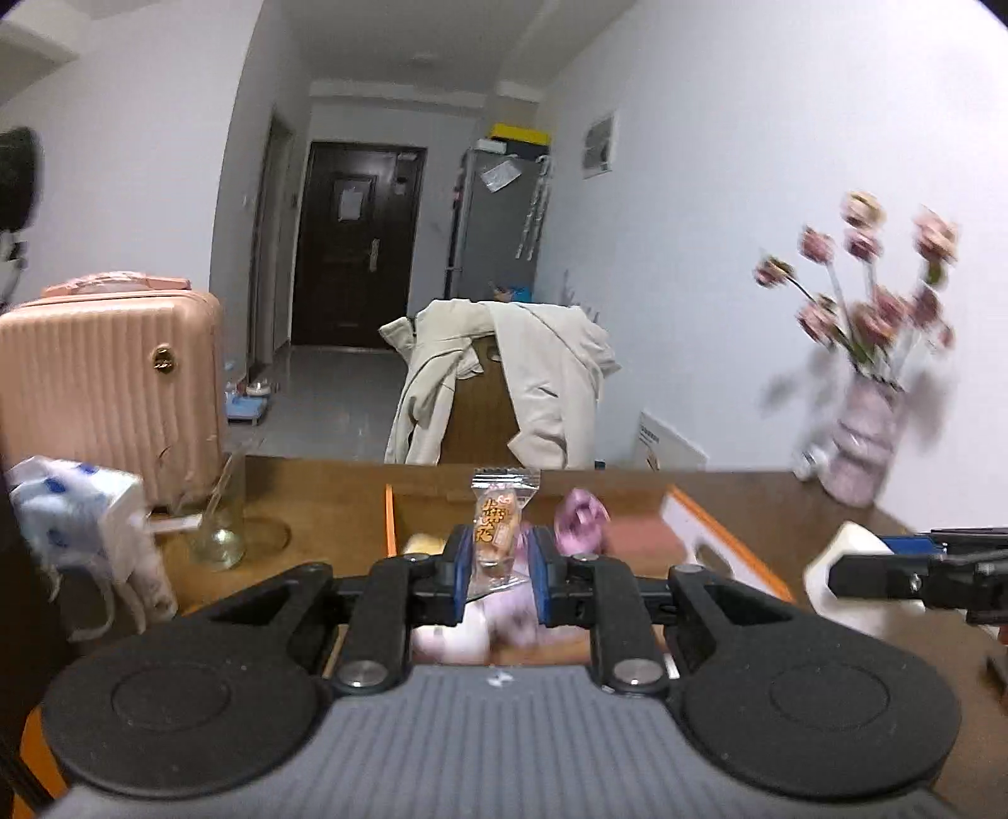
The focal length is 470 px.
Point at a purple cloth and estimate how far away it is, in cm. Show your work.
Position in the image: (583, 520)
Endpoints: (554, 520), (606, 526)
Apparent size = sqrt((606 - 554)^2 + (526 - 520)^2) = 52 px
True size: about 5.2 cm
Distance from the camera = focal length * true size / apparent size = 470 * 5.2 / 52 = 47.0 cm
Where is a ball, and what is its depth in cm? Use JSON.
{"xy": [824, 579], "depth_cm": 15.3}
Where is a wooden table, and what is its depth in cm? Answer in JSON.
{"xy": [782, 498], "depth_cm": 70.7}
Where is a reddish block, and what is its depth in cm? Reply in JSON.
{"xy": [637, 536], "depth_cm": 49.3}
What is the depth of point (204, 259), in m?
2.11
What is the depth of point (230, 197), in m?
2.23
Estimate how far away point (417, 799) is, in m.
0.04
